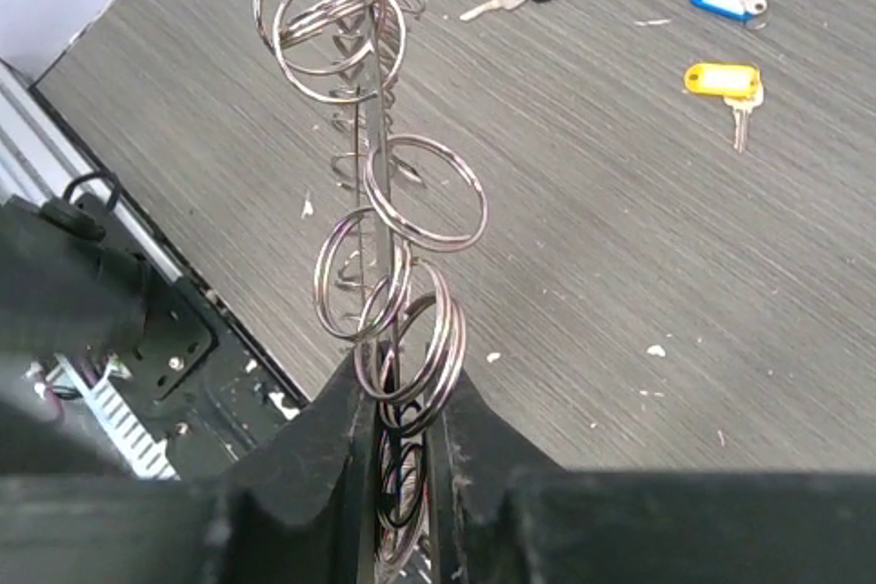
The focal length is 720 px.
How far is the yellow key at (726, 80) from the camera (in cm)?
46.4
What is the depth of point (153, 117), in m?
0.633
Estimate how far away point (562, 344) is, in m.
0.478
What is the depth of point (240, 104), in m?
0.608
